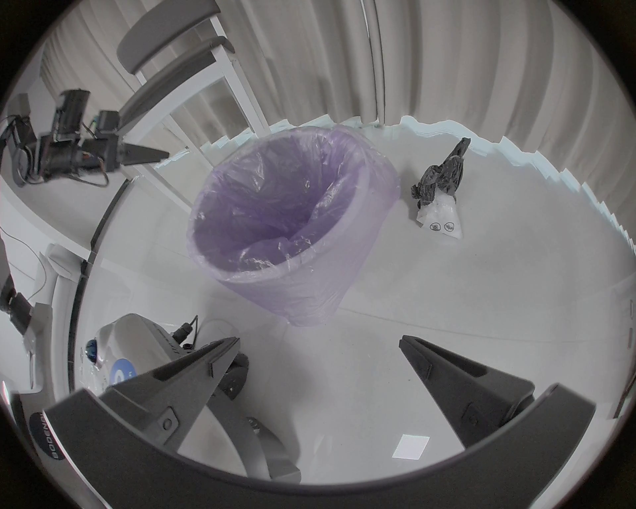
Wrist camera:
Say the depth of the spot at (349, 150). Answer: 17.2 cm.
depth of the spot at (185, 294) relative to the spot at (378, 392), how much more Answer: 20.0 cm.
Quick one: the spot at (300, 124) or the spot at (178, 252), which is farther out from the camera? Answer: The spot at (300, 124).
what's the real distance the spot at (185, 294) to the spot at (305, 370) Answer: 43.4 cm.
